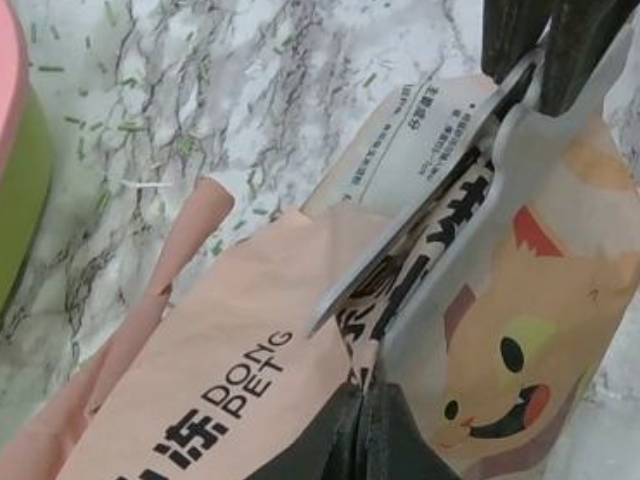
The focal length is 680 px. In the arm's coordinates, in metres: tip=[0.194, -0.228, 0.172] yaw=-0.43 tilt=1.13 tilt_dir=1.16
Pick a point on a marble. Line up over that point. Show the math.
Marble: at (217, 33)
Going straight down, the gripper lands at: (394, 446)
Gap right in the image ≈ -0.089 m
Gap up in the image ≈ 0.208 m
Image right, in the arm's axes = (cos(yaw), sin(yaw)) = (cos(-0.43), sin(-0.43)) = (0.909, -0.417)
Image up, in the arm's axes = (-sin(yaw), cos(yaw)) = (0.417, 0.909)
Move = gap right × image right + gap up × image up = -0.089 × (0.909, -0.417) + 0.208 × (0.417, 0.909) = (0.006, 0.226) m
Goal = tip + move = (0.194, -0.228) + (0.006, 0.226) = (0.200, -0.002) m
Distance to move = √(0.006² + 0.226²) = 0.226 m
Lined up before moving (within 0.02 m)? 0.226 ≥ 0.02, so no
